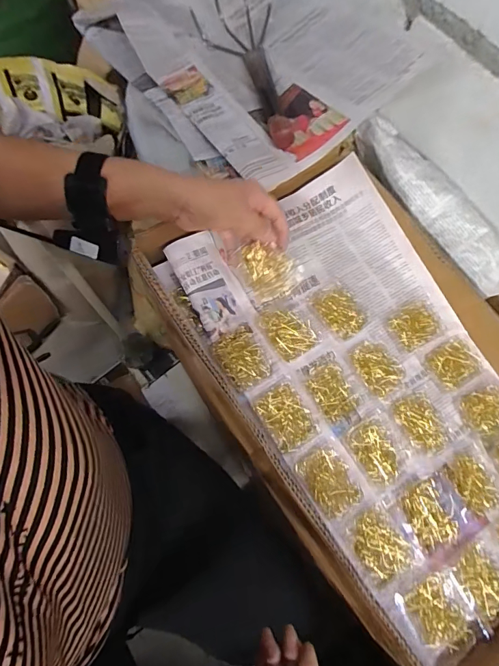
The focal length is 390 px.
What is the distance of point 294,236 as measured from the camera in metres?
0.530

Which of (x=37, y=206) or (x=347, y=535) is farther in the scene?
(x=347, y=535)

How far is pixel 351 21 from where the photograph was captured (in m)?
0.541

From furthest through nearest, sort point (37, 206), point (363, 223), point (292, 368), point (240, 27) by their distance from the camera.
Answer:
1. point (240, 27)
2. point (363, 223)
3. point (292, 368)
4. point (37, 206)

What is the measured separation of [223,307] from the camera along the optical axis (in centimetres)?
48.6

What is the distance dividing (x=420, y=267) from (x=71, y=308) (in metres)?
0.887

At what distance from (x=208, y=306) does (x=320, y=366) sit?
154mm

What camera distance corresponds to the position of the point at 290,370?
475 millimetres

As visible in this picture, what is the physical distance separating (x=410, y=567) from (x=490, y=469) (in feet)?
0.502

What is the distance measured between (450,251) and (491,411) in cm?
22.6

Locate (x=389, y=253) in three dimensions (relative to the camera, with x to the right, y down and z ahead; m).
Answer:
(0.192, -0.109, 0.538)

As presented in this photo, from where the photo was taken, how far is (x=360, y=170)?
52.5 centimetres

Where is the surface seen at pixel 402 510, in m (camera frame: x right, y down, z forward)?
(0.171, 0.198, 0.441)

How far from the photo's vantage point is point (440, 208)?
55.7 cm

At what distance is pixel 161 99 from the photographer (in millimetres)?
521

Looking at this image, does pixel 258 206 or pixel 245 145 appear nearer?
pixel 258 206

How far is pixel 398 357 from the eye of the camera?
1.639 feet

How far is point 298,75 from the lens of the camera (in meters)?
0.538

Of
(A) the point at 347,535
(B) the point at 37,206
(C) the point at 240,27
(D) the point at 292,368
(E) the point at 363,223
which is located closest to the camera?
(B) the point at 37,206

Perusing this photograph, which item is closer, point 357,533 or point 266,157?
point 357,533

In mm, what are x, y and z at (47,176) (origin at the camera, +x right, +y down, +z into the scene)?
(-177, -137, 346)

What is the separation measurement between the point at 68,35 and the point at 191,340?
2.604 ft

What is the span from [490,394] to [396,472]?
6.45 inches
